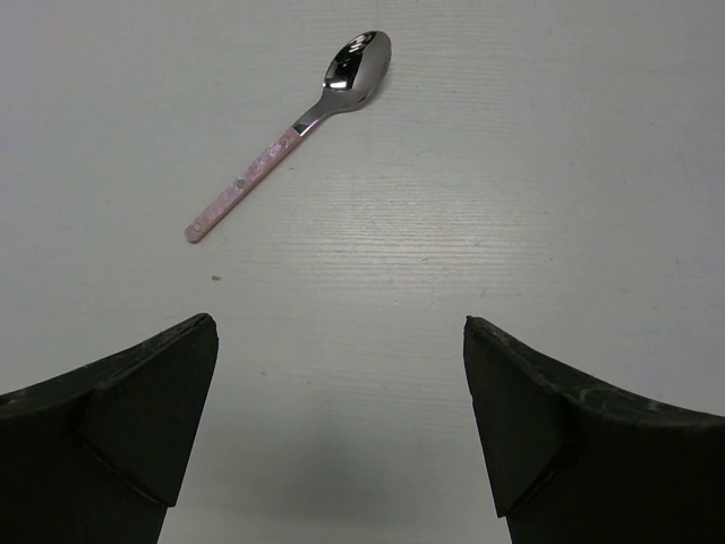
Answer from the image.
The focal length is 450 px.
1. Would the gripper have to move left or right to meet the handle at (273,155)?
Left
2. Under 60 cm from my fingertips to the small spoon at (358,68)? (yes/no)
Yes
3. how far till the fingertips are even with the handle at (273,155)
20 cm
